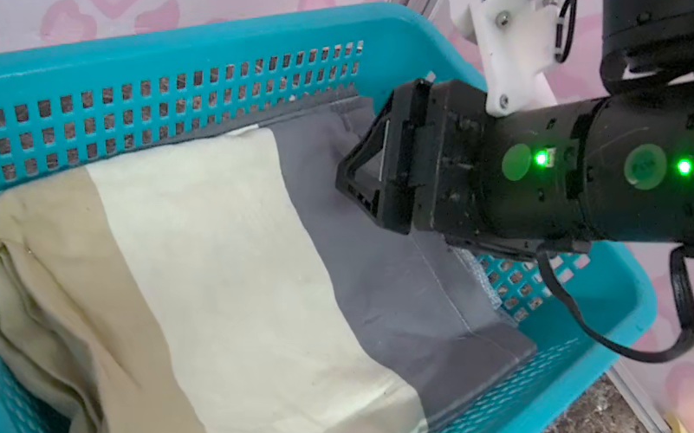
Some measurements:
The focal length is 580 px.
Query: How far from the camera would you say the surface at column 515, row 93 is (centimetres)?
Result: About 30.0 centimeters
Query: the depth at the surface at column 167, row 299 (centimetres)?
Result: About 27.9 centimeters
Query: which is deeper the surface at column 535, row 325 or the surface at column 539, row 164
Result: The surface at column 535, row 325
